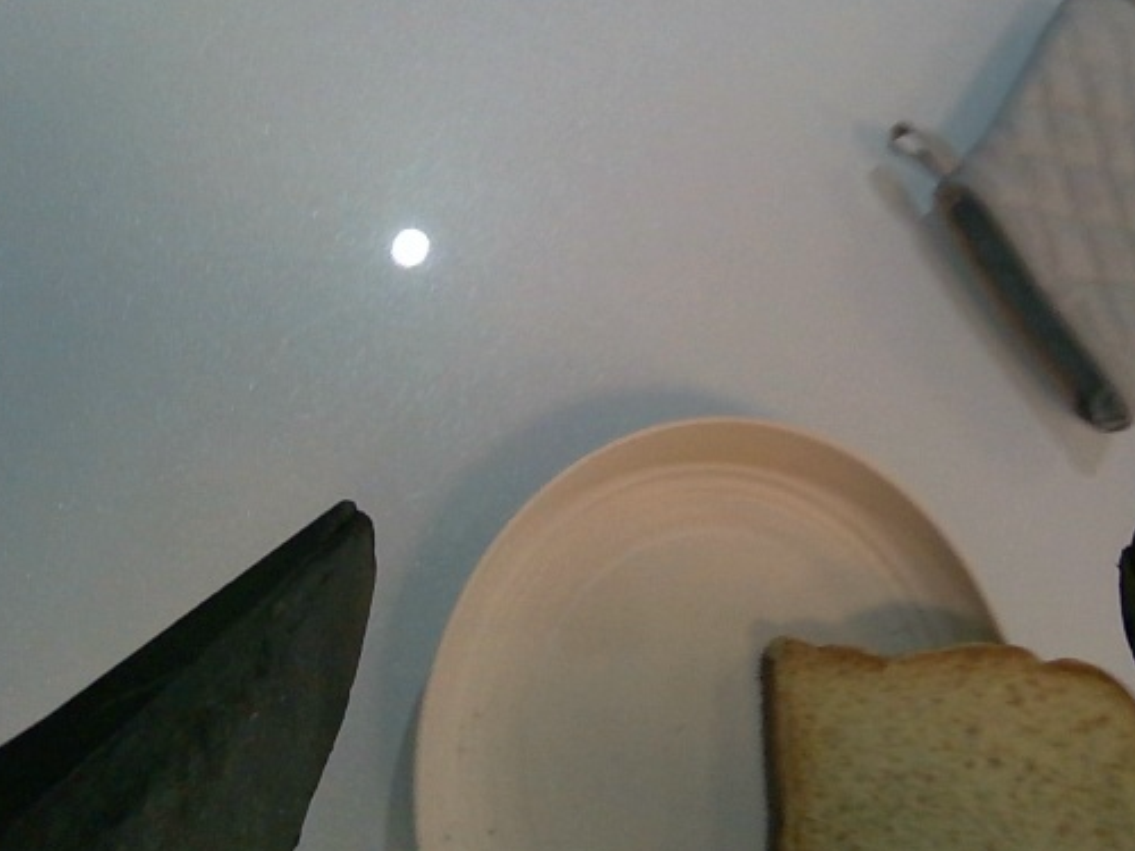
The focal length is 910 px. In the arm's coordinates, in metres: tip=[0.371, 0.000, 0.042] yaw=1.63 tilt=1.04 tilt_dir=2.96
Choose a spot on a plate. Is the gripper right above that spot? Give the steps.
Plate: at (616, 611)
Where the gripper would land: (431, 696)
Offset right in the picture ≈ 0.061 m
Offset up in the picture ≈ 0.032 m
Picture right, in the arm's axes = (cos(yaw), sin(yaw)) = (cos(1.63), sin(1.63)) = (-0.059, 0.998)
Picture up, in the arm's axes = (-sin(yaw), cos(yaw)) = (-0.998, -0.059)
Move = offset right * picture right + offset up * picture up = 0.061 * (-0.059, 0.998) + 0.032 * (-0.998, -0.059) = (-0.036, 0.059) m
Goal = tip + move = (0.371, 0.000) + (-0.036, 0.059) = (0.335, 0.059) m
Distance to move = sqrt((-0.036)^2 + 0.059^2) = 0.069 m
Lined up (within 0.02 m)? 0.069 >= 0.02, so no
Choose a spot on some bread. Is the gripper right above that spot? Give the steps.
Bread: at (970, 772)
Where the gripper would land: (431, 696)
Offset right in the picture ≈ 0.166 m
Offset up in the picture ≈ -0.016 m
Picture right, in the arm's axes = (cos(yaw), sin(yaw)) = (cos(1.63), sin(1.63)) = (-0.059, 0.998)
Picture up, in the arm's axes = (-sin(yaw), cos(yaw)) = (-0.998, -0.059)
Move = offset right * picture right + offset up * picture up = 0.166 * (-0.059, 0.998) + (-0.016) * (-0.998, -0.059) = (0.006, 0.167) m
Goal = tip + move = (0.371, 0.000) + (0.006, 0.167) = (0.377, 0.167) m
Distance to move = sqrt(0.006^2 + 0.167^2) = 0.167 m
Lined up (within 0.02 m)? 0.167 >= 0.02, so no
